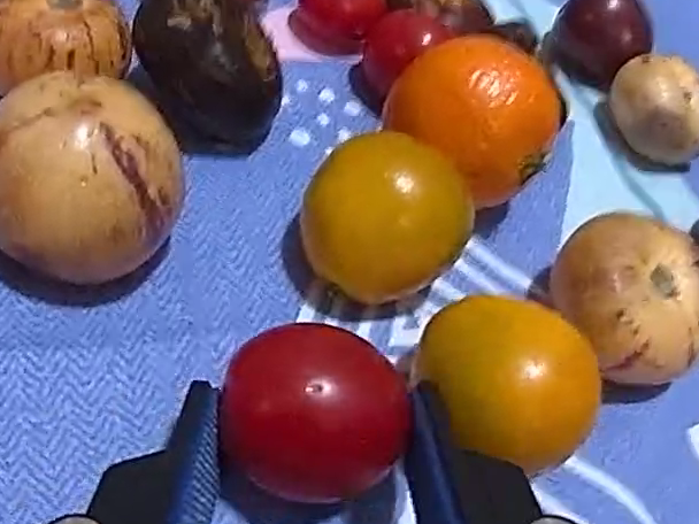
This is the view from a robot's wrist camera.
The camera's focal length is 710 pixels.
Which one is closer to the lens, the orange seen at [478, 97] or the red tomato seen at [312, 403], in this image?
red tomato

how wide the red tomato seen at [312, 403] is (millimetres)? Roughly is fine.
31

